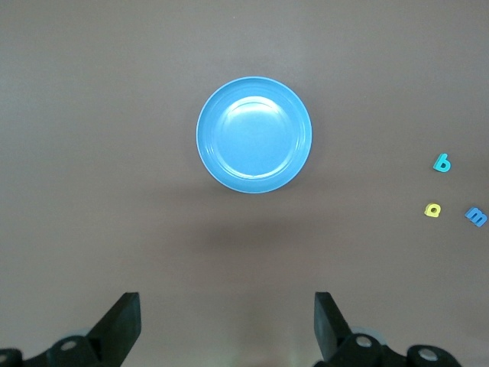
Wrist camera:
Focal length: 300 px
What's the along-axis gap between the gripper tips and the blue plate near (254,125)? Answer in centimetres. Reply in plain English.
Answer:
I'd say 36.9 cm.
Which way is the blue plate near (254,125) from the gripper, left or right? Reply in plain English.
Answer:
Confirmed: right.
